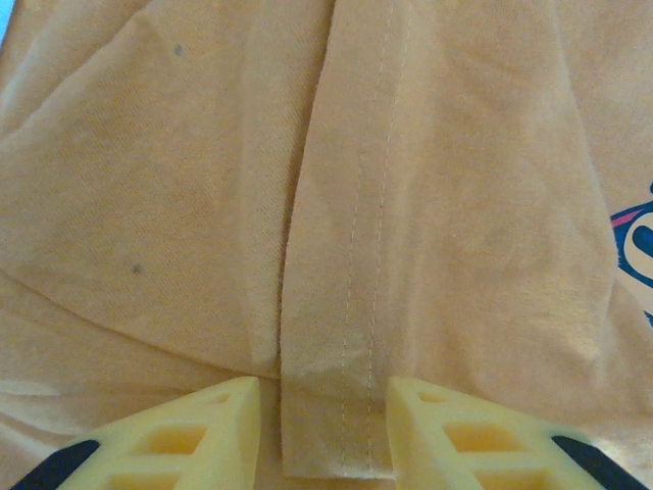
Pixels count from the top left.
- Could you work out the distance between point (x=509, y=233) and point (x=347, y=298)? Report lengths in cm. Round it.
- Close to 5 centimetres.
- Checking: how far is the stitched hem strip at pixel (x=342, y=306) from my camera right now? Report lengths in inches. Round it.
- 4 inches.
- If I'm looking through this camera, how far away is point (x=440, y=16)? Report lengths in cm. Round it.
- About 10 centimetres.
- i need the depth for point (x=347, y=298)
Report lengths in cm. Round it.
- Somewhere near 10 centimetres.
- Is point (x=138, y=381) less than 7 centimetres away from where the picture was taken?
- No
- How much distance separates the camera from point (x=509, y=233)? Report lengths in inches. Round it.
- 4 inches or so.
